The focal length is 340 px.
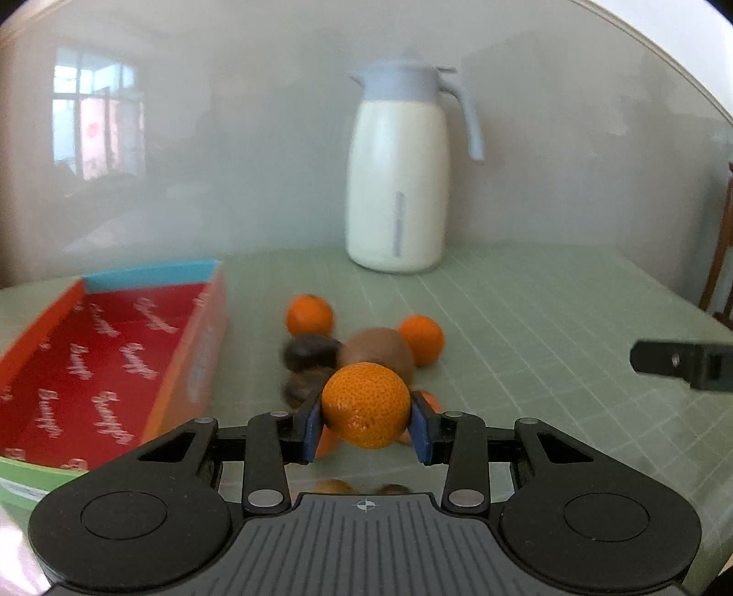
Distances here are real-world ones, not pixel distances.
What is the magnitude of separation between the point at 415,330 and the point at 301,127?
1.160 ft

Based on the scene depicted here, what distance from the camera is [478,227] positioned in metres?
0.539

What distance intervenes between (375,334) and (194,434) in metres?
0.136

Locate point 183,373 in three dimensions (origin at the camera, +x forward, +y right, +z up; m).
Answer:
(0.167, -0.101, -0.031)

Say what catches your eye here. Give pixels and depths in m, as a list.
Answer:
- brown kiwi [376, 351]: 0.199 m
- small orange tangerine [365, 405]: 0.115 m
- open red box [106, 362]: 0.237 m

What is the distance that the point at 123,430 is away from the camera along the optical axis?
0.179m

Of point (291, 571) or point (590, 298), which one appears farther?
point (590, 298)

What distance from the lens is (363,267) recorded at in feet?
1.432

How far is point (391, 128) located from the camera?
0.346 metres

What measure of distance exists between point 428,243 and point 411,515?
381 mm

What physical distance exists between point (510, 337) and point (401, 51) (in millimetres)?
425

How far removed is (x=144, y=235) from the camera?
45.3 centimetres

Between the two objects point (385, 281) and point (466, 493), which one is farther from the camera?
point (385, 281)

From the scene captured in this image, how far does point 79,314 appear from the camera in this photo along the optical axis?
254mm

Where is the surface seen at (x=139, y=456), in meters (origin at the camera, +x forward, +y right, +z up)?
(0.067, -0.057, -0.035)

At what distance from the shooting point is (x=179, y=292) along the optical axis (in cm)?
29.8

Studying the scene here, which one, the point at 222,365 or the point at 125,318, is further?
the point at 125,318

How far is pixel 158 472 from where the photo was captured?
6.1 cm
